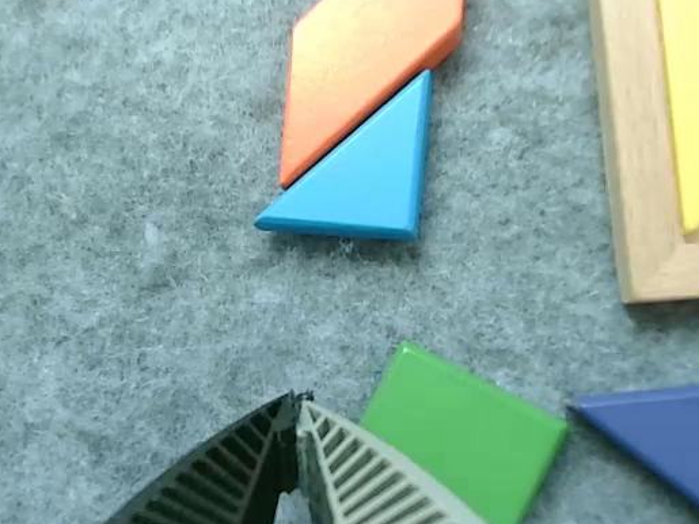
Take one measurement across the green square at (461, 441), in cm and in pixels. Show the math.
Physical size ≈ 3.6 cm
Opposite edges: (371, 395), (540, 482)
Size in the image = √((540 - 371)² + (482 - 395)²) = 190 px
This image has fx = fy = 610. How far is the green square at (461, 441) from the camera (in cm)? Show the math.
Depth = focal length × physical size / size in the image = 610 × 3.6 / 190 = 11.6 cm
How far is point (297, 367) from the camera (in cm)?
13.4
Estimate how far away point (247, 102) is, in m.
0.139
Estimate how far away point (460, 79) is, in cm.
13.1
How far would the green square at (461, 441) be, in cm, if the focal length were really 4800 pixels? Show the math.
Depth = focal length × physical size / size in the image = 4800 × 3.6 / 190 = 90.9 cm
